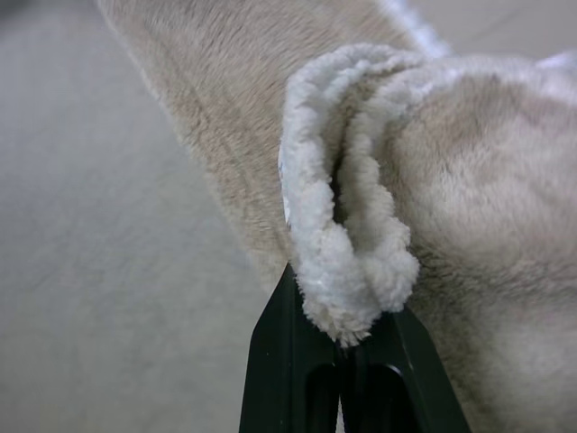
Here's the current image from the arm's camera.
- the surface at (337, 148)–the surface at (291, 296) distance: 3.3cm
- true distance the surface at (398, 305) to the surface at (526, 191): 4.4cm
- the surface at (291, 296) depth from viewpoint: 6.5cm
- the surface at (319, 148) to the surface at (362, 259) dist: 2.2cm
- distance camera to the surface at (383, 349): 6.2cm
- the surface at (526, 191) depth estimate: 8.0cm
